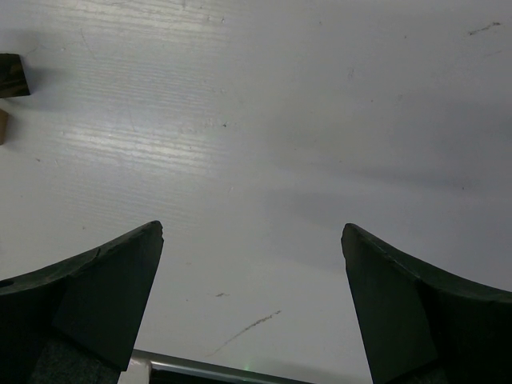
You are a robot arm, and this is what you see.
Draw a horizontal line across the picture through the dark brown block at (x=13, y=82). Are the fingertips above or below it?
Below.
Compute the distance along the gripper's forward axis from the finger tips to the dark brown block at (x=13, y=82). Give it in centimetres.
Approximately 12.2 cm.
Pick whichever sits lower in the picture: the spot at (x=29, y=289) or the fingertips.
The spot at (x=29, y=289).
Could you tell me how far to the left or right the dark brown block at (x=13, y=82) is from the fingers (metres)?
Left: 0.177 m.
